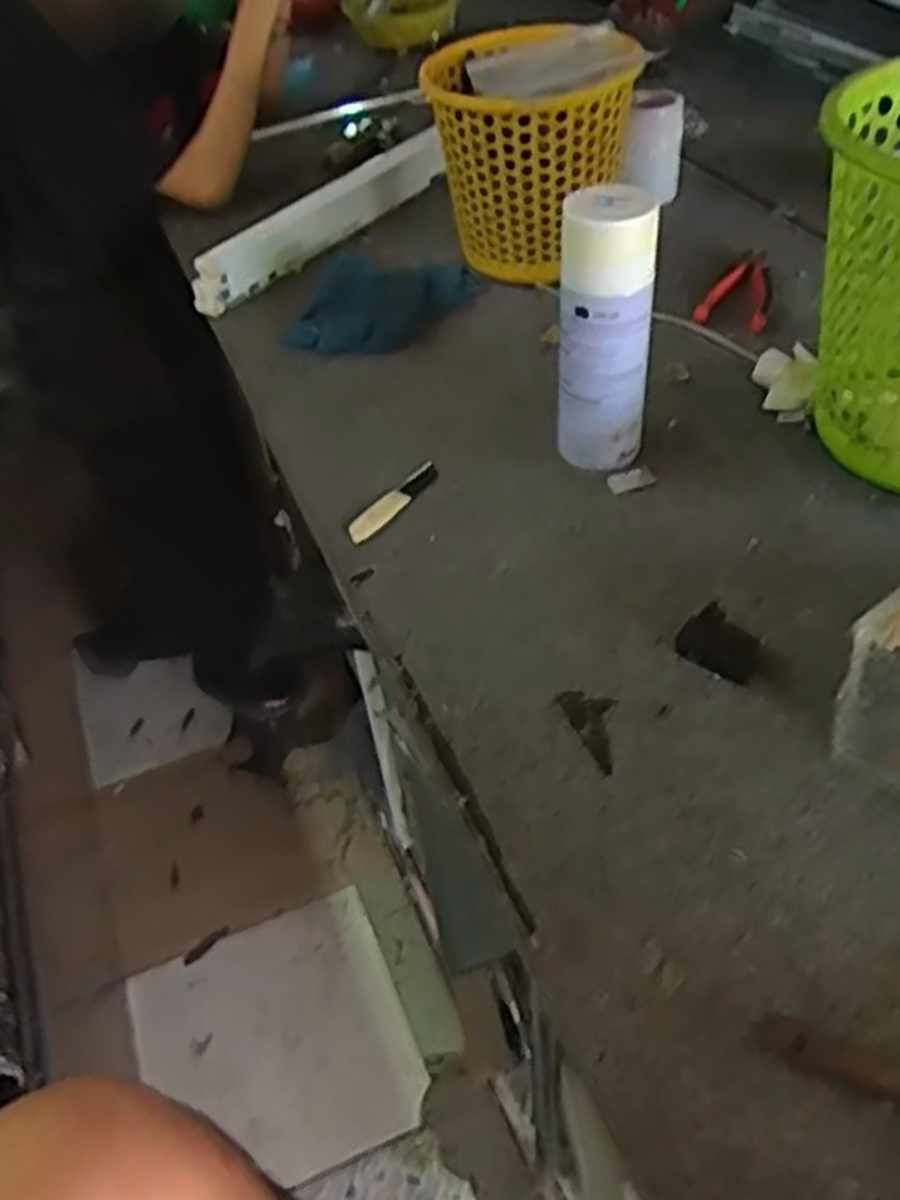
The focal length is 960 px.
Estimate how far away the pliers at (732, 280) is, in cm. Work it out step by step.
Edges: (753, 253), (753, 335)
Actual size parallel to the image plane ~ 8.0 cm
Apparent size = 335 - 253 = 82 px
Depth = focal length * actual size / apparent size = 960 * 8.0 / 82 = 93.7 cm
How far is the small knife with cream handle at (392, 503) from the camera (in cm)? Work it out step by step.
Edges: (350, 540), (435, 466)
Actual size parallel to the image plane ~ 9.1 cm
Apparent size = sqrt((435 - 350)**2 + (540 - 466)**2) = 113 px
Depth = focal length * actual size / apparent size = 960 * 9.1 / 113 = 77.3 cm
